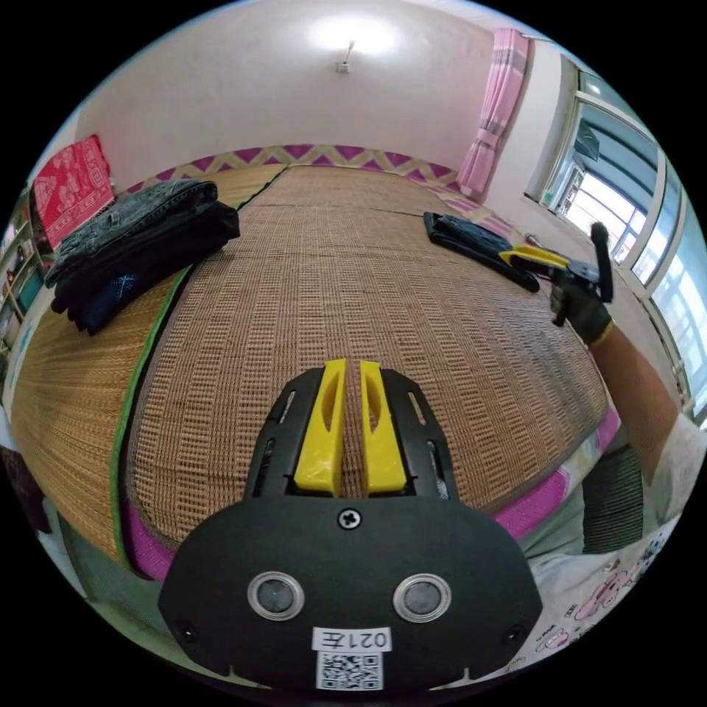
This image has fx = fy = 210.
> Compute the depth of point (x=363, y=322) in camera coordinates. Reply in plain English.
From where the picture was taken, point (x=363, y=322) is about 31 cm away.
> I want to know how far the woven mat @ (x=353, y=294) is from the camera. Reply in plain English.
The distance between the lens and the woven mat @ (x=353, y=294) is 34 cm.
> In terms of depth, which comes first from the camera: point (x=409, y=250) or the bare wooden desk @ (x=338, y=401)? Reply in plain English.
I don't see the bare wooden desk anywhere in the frame.
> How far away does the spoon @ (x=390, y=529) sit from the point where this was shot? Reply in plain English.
I don't see any spoon in this image.
